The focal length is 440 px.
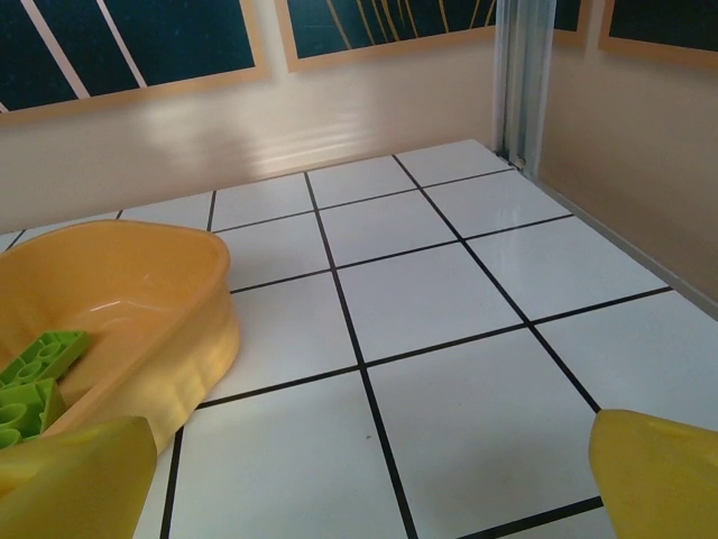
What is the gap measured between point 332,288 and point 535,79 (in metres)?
0.33

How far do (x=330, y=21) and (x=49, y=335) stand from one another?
0.36m

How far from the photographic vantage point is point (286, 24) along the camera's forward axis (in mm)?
419

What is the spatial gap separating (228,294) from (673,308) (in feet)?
0.82

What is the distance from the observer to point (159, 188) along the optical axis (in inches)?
18.70

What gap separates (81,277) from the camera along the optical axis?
0.984ft

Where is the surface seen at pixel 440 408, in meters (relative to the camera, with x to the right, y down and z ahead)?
(0.040, 0.066, 0.218)

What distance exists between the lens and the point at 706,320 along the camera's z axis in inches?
9.48

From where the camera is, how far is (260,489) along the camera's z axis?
19.5 centimetres

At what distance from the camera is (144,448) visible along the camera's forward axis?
0.09 metres

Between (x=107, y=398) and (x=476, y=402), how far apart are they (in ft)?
0.53

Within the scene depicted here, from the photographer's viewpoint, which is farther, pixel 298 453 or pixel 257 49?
pixel 257 49

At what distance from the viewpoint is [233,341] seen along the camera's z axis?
249mm

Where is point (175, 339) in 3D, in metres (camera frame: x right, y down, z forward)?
(-0.082, 0.029, 0.198)

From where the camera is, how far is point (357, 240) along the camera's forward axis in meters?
0.36

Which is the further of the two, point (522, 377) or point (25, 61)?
point (25, 61)

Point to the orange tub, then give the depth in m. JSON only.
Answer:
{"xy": [168, 291], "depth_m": 0.295}

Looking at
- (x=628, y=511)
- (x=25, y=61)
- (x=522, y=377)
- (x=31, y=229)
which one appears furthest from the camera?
(x=31, y=229)
